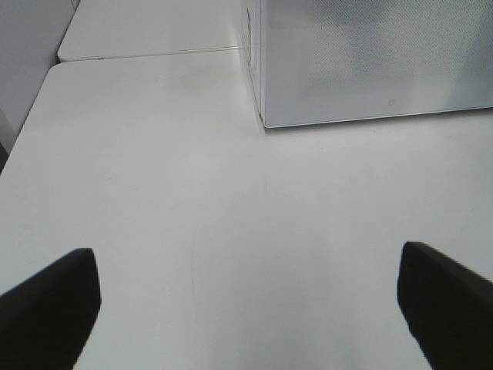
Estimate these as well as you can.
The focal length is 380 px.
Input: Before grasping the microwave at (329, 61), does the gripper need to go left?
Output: no
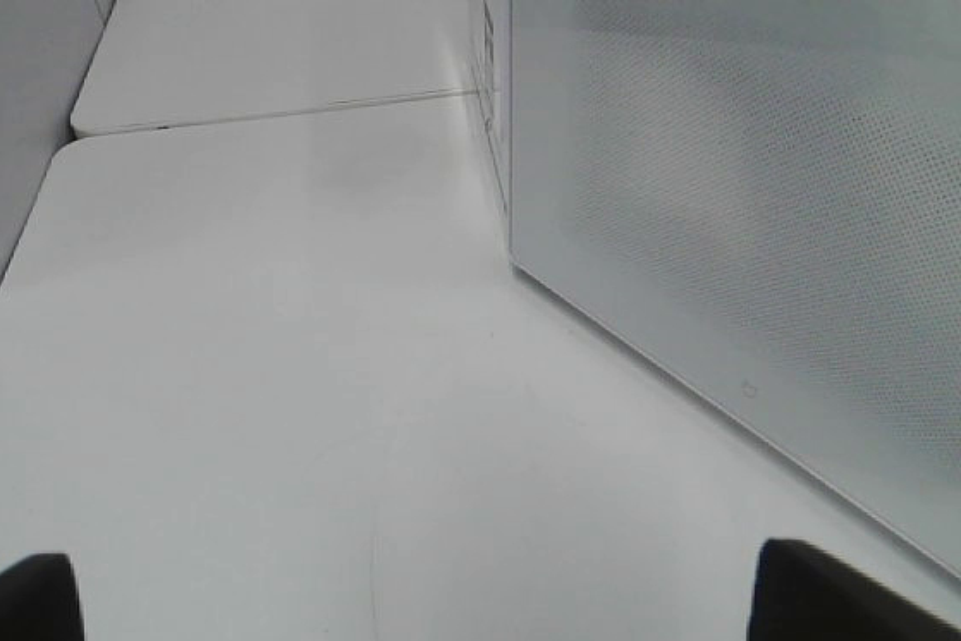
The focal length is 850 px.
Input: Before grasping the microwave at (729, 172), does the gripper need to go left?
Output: no
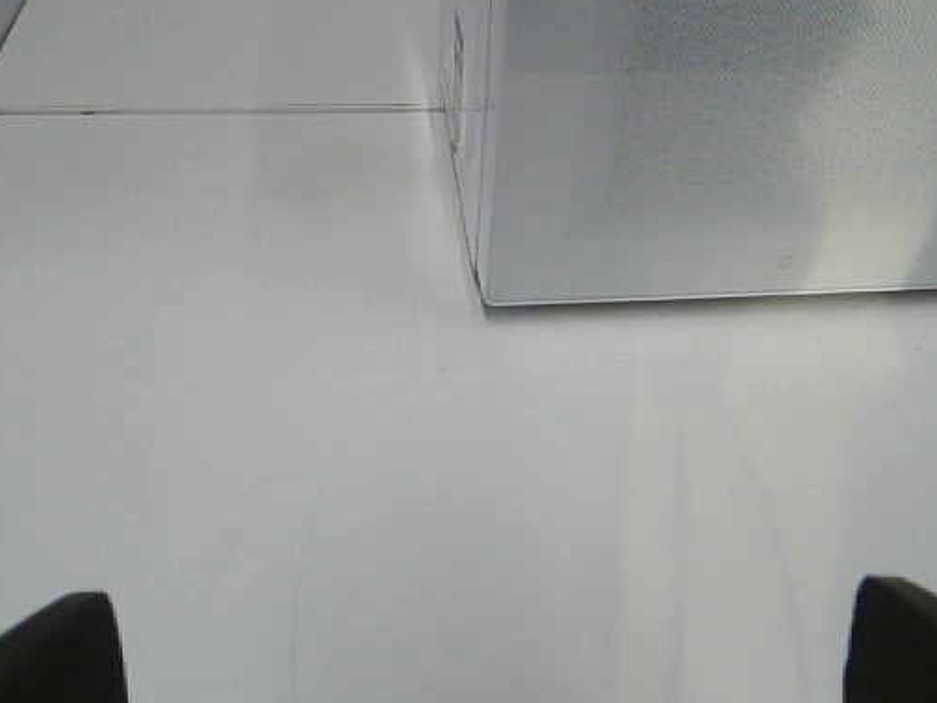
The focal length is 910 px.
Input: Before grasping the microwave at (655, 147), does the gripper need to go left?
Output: no
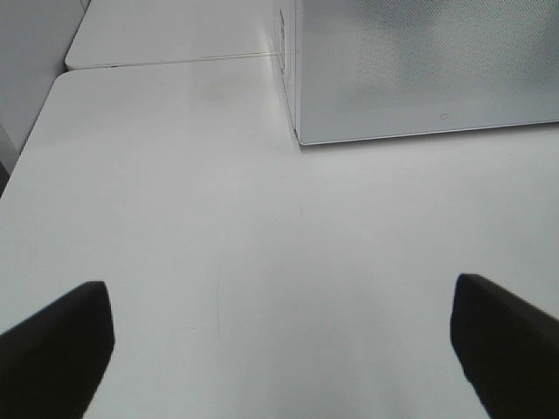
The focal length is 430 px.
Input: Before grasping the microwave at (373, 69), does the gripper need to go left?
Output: no
